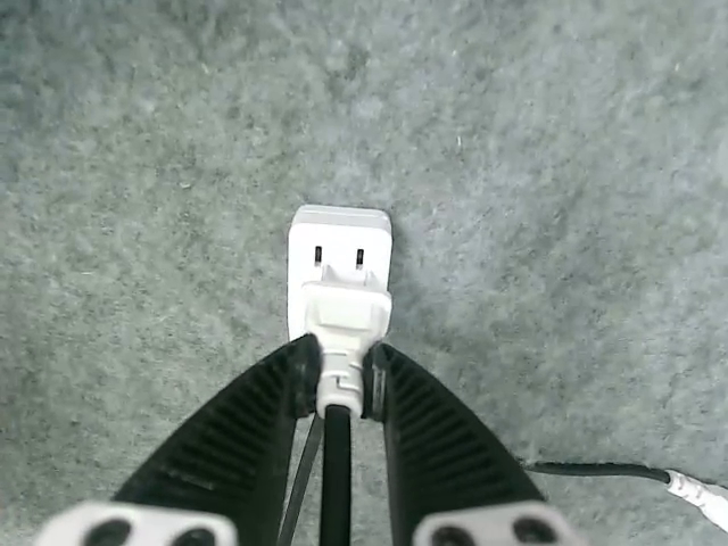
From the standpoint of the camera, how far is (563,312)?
17.3cm

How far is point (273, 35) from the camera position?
0.137 m

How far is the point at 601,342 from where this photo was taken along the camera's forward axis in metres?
0.179

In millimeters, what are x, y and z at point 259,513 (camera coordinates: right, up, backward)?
(-18, -38, -82)

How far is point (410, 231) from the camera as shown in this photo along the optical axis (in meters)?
0.162

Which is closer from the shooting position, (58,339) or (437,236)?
(437,236)

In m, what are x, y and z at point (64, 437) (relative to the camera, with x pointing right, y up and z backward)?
(-0.123, -0.065, -0.203)

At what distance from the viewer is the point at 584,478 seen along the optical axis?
0.209 metres

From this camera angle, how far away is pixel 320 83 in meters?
0.142

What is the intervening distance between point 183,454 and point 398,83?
10.7cm

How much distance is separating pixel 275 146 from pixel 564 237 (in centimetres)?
9.3

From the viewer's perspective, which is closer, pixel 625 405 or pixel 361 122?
pixel 361 122

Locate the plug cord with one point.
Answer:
(334, 478)

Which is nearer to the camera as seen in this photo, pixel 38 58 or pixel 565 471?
pixel 38 58

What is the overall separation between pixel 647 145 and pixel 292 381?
0.393 ft

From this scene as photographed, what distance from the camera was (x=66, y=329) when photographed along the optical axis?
0.181 meters

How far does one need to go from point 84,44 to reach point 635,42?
0.148 meters

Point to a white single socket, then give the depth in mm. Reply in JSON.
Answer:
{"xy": [340, 233], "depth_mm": 137}

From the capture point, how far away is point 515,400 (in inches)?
7.51
